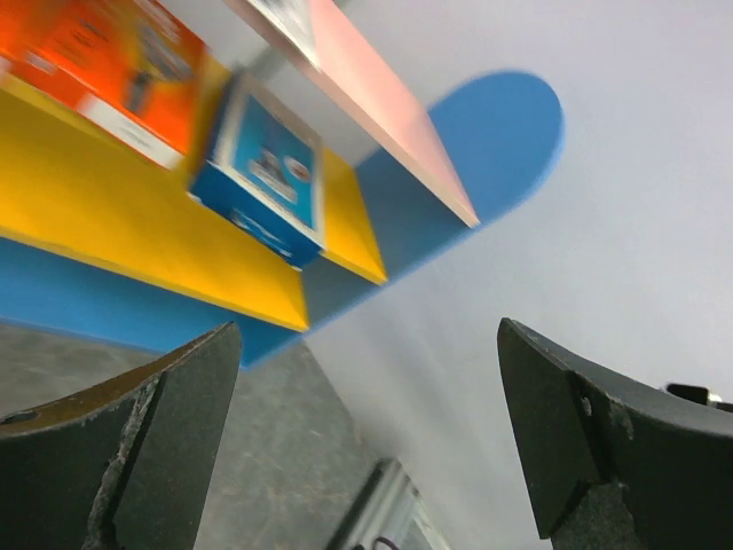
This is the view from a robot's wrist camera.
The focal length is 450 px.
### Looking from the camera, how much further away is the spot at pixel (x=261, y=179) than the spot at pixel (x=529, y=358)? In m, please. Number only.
0.243

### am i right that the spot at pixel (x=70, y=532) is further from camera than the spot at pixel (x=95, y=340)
nope

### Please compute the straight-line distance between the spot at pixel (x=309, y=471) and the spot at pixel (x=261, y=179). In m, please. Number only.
0.478

